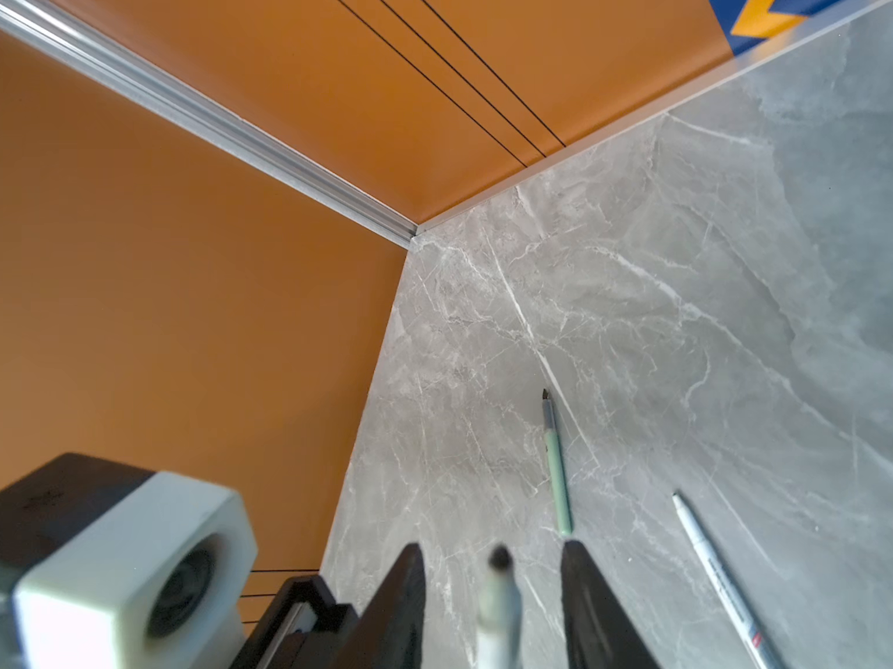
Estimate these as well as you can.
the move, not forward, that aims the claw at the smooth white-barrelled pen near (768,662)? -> right 14.3 centimetres, then down 14.5 centimetres
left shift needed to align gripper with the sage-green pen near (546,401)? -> nope
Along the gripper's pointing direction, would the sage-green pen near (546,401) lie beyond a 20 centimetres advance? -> yep
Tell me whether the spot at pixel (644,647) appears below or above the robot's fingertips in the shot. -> below
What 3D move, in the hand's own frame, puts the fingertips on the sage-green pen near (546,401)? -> right 4.8 centimetres, then down 12.6 centimetres, then forward 24.7 centimetres
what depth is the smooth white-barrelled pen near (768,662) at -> approximately 20.5 centimetres
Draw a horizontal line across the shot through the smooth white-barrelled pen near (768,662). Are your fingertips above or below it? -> above
